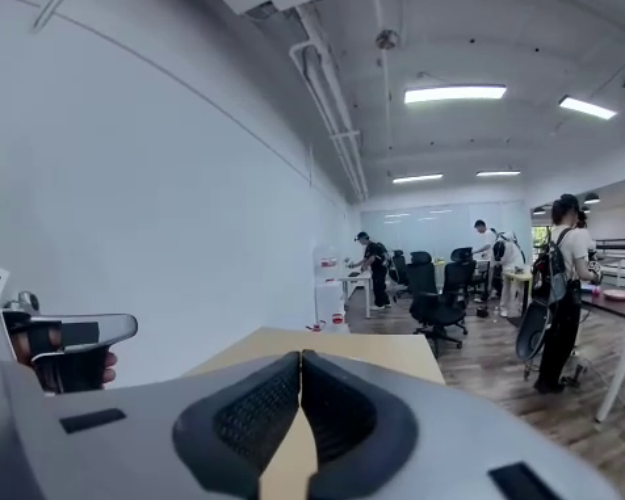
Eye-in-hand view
lens-to-spot at pixel (293, 248) distance (feet): 5.9
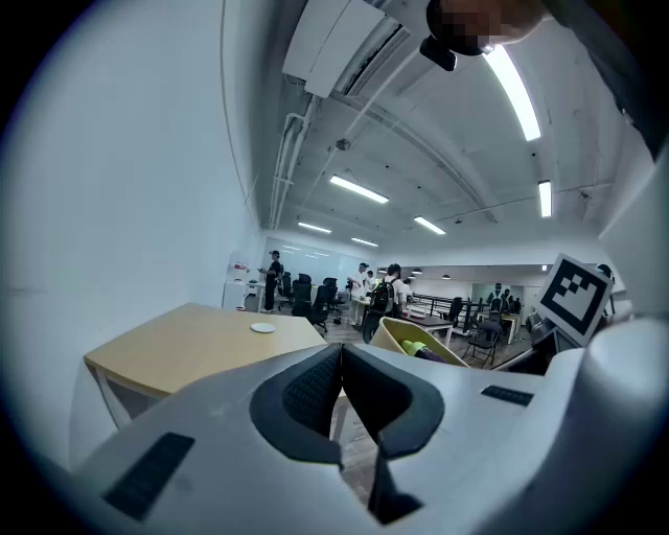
lens-to-spot at pixel (280, 128) distance (feet): 6.6
